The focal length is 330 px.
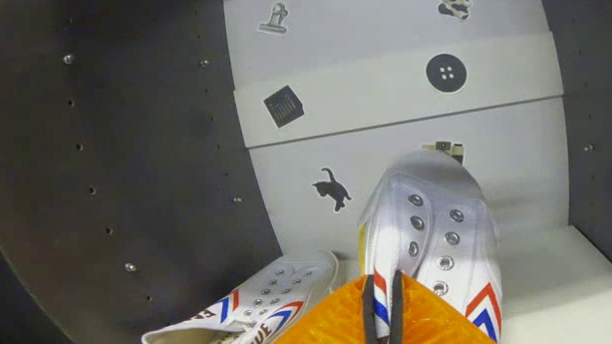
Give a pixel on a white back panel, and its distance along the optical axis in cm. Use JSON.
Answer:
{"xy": [391, 29], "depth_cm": 27.7}

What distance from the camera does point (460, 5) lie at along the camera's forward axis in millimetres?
248

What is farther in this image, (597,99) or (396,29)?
(396,29)

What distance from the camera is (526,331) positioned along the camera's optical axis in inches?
6.55

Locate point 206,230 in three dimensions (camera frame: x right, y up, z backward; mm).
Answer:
(-88, -59, -274)

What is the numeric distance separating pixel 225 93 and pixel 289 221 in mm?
173

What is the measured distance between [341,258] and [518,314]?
20.7 centimetres

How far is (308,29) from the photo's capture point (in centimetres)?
30.4

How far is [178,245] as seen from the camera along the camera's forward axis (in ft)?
0.784

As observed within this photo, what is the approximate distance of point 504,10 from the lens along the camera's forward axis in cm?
23.3

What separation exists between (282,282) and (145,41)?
0.847ft

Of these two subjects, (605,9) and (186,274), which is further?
(186,274)

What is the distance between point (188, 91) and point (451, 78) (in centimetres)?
24.3

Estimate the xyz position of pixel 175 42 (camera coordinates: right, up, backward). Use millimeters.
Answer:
(-127, 128, -261)

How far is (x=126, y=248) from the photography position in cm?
19.1

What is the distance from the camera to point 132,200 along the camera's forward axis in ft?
0.678

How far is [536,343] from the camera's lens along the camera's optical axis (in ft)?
0.493

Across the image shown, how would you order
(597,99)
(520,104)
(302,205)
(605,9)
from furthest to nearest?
(302,205) → (520,104) → (597,99) → (605,9)
